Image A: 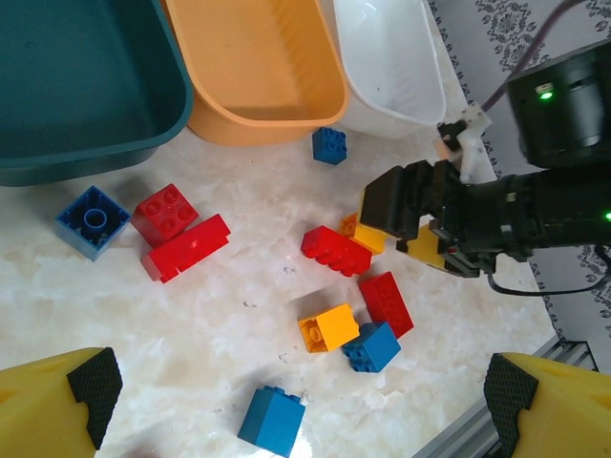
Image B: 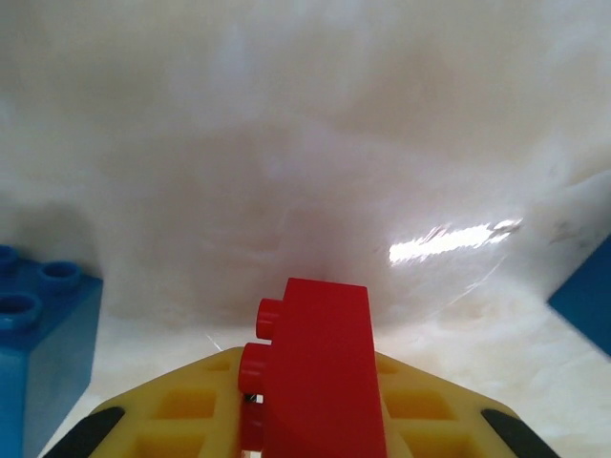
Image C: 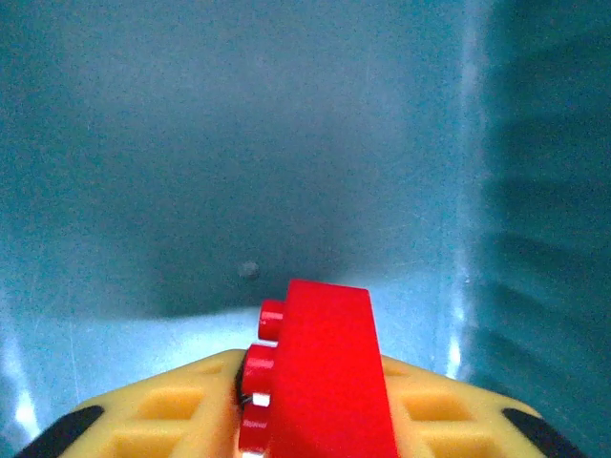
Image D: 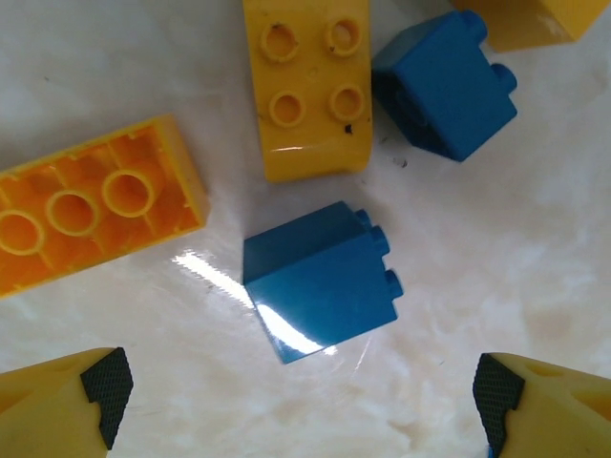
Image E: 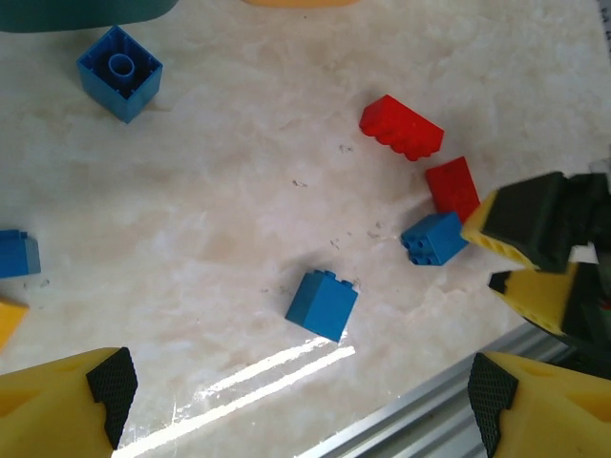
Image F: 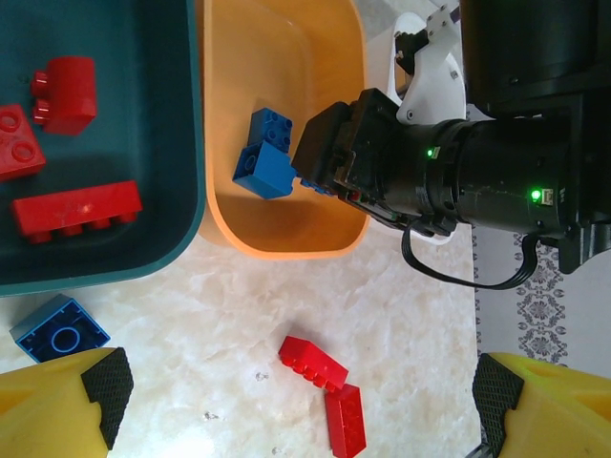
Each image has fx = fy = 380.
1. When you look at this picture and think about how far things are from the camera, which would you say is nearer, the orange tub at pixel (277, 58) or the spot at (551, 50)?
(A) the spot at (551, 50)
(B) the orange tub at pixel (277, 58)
(A) the spot at (551, 50)
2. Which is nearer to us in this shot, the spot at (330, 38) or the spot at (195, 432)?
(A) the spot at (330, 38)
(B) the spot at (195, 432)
(B) the spot at (195, 432)
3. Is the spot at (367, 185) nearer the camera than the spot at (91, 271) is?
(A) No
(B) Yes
(A) No
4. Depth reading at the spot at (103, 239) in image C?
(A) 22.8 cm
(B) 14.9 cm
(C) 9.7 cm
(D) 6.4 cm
(C) 9.7 cm
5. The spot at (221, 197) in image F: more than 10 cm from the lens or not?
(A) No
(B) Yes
(B) Yes
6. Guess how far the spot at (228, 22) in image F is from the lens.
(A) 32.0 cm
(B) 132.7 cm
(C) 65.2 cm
(A) 32.0 cm
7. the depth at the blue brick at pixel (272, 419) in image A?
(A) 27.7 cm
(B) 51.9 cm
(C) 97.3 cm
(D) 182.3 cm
(A) 27.7 cm
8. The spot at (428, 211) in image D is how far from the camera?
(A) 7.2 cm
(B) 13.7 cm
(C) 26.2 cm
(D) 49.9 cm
(B) 13.7 cm
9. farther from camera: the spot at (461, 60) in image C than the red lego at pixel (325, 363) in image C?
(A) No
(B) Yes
(B) Yes
